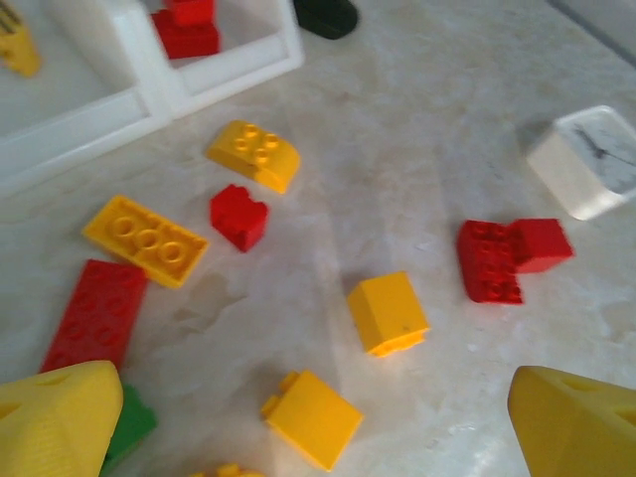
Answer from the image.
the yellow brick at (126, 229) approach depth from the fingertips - 142 mm
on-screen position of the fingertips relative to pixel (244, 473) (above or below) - above
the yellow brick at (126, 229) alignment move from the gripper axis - left by 112 mm, down by 23 mm
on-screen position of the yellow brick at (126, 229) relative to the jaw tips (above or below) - above
